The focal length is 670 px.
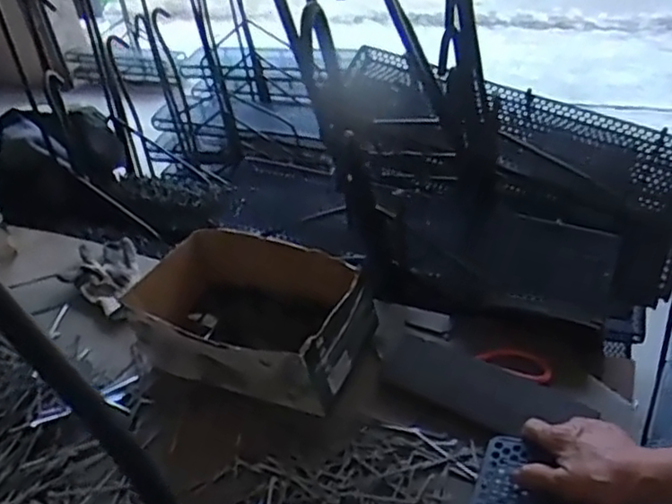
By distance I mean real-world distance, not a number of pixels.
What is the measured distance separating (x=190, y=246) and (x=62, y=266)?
0.290 m

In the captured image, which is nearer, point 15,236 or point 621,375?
point 621,375

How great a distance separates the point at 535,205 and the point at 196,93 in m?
1.716

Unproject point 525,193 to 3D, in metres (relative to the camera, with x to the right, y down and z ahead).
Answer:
(0.305, -0.095, 1.061)

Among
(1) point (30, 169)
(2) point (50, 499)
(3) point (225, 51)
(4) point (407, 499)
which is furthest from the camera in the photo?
(3) point (225, 51)

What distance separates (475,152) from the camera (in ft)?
3.234

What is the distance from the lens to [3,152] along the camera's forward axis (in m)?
1.355

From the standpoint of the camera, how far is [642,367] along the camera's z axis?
124.0 centimetres

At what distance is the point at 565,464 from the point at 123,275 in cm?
74.5

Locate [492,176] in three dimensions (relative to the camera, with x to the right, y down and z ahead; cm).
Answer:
(24.6, -11.9, 104.2)

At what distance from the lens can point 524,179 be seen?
101.3 centimetres

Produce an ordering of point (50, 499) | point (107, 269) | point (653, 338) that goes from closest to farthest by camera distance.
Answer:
point (50, 499) → point (107, 269) → point (653, 338)

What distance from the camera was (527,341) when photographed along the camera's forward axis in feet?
2.685

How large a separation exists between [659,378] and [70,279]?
3.461 feet

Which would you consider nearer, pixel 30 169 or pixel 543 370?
pixel 543 370

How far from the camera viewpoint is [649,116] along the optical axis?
2357mm

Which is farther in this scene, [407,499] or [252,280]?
[252,280]

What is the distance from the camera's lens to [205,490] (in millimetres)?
753

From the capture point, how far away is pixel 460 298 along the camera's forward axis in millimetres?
974

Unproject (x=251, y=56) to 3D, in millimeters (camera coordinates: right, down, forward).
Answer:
(-284, -662, 2272)

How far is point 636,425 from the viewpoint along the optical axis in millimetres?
1250

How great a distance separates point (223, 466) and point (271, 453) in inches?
2.47

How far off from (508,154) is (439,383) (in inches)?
14.46
